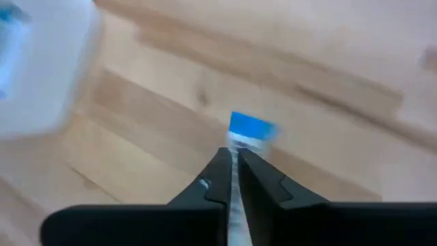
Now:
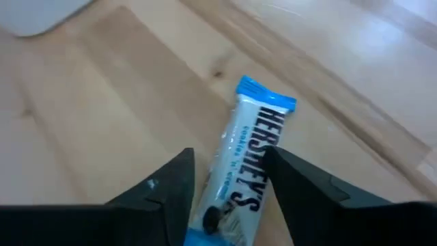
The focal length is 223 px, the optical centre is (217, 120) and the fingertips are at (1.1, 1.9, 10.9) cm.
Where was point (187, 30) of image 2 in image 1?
[161, 69]
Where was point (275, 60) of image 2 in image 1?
[243, 66]
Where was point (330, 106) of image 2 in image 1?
[304, 91]
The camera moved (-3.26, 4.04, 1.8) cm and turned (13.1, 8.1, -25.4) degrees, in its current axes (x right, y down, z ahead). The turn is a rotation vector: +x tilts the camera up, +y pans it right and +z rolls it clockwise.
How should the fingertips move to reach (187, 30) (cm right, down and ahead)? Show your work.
Same point in image 1: (161, 69)
Lens distortion: small
With the camera's turn undone = (161, 69) rotated by (-13.1, -8.1, 25.4) degrees = (147, 92)
Shift in y = 92 - 30 = 62 px
Pixels from centre = 92 - 120 = -28 px
Depth = (focal length * move down - pixels from centre * move ahead) / shift = (223 * 4.04 - (-28) * 1.8) / 62 = (900.92 - (-50.4)) / 62 = 951.32 / 62 = 15.3 cm
Right of the camera = (x - centre x) * depth / focal length = (187 - 217) * 15.3 / 223 = -2.1 cm
Down from the camera = (y - centre y) * depth / focal length = (30 - 120) * 15.3 / 223 = -6.2 cm
Offset = (right, down, depth) - fingertips = (-2.1, -6.2, 15.3) - (1.1, 1.9, 10.9) = (-3.2, -8.1, 4.4) cm
Between the fingers? no
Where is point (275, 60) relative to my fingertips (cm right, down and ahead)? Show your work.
Same point in image 1: (243, 66)
Lens distortion: small
With the camera's turn undone = (243, 66) rotated by (-13.1, -8.1, 25.4) degrees = (221, 126)
Shift in y = 126 - 60 = 66 px
Pixels from centre = 126 - 120 = 6 px
Depth = (focal length * move down - pixels from centre * move ahead) / shift = (223 * 4.04 - 6 * 1.8) / 66 = (900.92 - 10.8) / 66 = 890.12 / 66 = 13.5 cm
Right of the camera = (x - centre x) * depth / focal length = (275 - 217) * 13.5 / 223 = 3.5 cm
Down from the camera = (y - centre y) * depth / focal length = (60 - 120) * 13.5 / 223 = -3.6 cm
Offset = (right, down, depth) - fingertips = (3.5, -3.6, 13.5) - (1.1, 1.9, 10.9) = (2.4, -5.5, 2.6) cm
Between the fingers? no
